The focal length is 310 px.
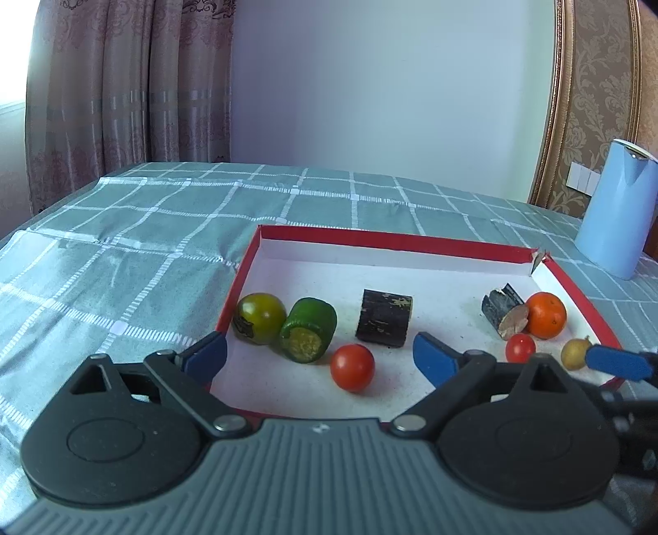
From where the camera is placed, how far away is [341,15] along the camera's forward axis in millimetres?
861

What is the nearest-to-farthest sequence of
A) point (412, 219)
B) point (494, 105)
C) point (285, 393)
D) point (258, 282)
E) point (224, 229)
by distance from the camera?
point (285, 393), point (258, 282), point (224, 229), point (412, 219), point (494, 105)

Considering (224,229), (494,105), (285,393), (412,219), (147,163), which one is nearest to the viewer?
(285,393)

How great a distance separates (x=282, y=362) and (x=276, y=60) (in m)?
1.199

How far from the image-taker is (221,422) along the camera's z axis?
6.1 centimetres

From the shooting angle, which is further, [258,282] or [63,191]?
[63,191]

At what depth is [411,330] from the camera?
22.2cm

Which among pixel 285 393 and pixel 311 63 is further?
pixel 311 63

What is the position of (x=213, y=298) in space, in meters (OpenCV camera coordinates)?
(-0.086, 0.030, 0.233)

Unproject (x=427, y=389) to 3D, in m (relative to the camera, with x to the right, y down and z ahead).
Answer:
(0.068, 0.082, 0.174)

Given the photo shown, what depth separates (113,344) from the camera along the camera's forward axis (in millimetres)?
175

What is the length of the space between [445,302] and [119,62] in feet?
3.059

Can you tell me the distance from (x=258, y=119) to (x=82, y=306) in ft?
3.747

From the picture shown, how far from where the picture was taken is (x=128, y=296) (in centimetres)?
22.1

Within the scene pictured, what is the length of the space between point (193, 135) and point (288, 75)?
439mm

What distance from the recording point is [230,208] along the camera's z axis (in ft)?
1.275

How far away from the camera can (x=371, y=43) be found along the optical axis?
890 millimetres

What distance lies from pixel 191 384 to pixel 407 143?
1.114 meters

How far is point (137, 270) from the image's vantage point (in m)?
0.252

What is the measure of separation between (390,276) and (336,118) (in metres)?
0.960

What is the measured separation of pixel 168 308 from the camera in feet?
0.709

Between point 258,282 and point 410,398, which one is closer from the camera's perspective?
point 410,398

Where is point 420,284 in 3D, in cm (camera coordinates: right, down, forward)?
(9.2, 2.2, 27.5)
